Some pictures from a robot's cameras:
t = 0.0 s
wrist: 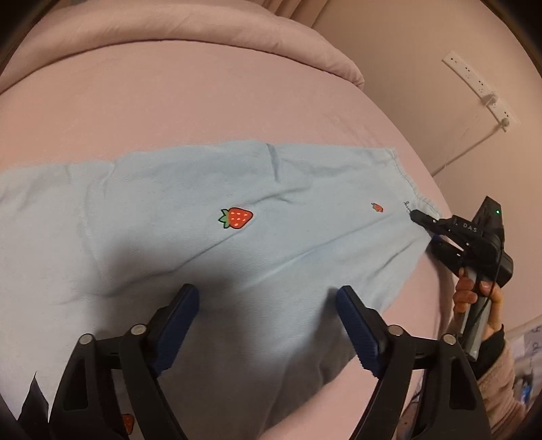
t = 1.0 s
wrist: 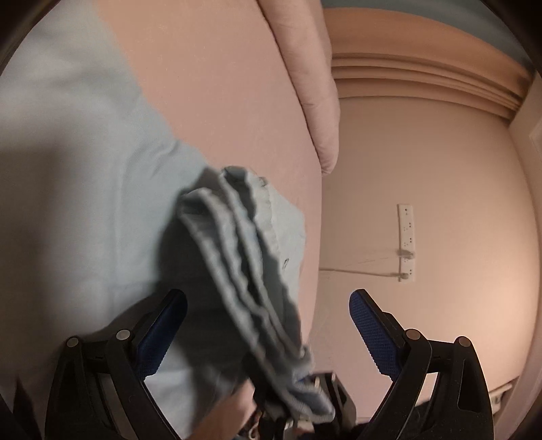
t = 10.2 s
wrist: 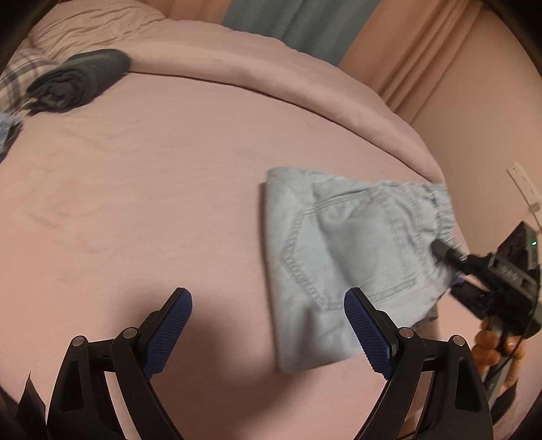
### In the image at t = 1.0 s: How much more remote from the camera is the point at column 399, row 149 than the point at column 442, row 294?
~224 mm

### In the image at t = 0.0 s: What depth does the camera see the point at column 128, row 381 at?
~40 mm

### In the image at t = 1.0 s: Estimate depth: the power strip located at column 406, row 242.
~819 mm

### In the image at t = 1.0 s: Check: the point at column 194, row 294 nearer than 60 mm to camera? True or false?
False

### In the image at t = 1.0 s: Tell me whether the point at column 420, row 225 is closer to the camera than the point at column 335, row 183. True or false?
True

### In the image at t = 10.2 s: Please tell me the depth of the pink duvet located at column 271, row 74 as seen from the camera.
~411 mm

